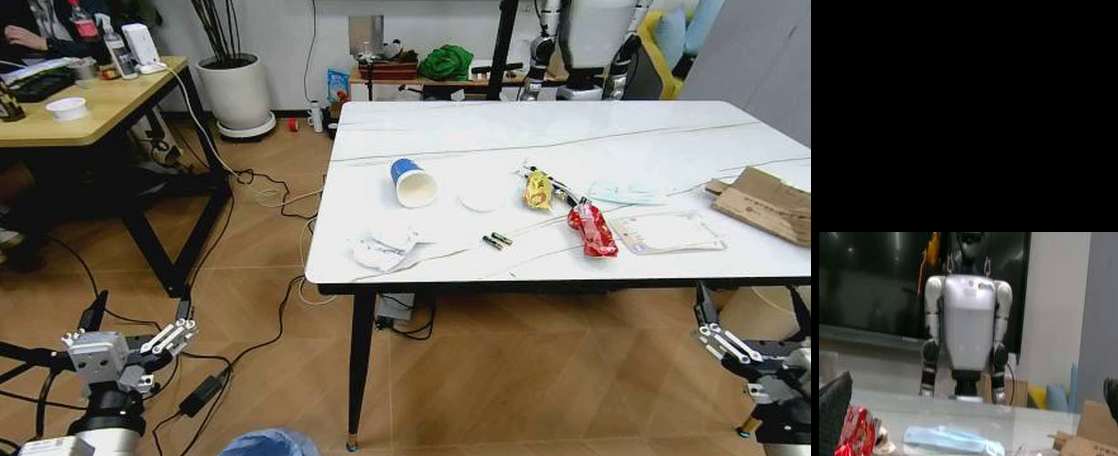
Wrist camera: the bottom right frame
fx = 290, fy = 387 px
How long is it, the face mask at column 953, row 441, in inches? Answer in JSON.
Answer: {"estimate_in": 6.6}
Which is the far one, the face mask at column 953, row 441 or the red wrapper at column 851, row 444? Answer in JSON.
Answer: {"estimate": "face mask"}
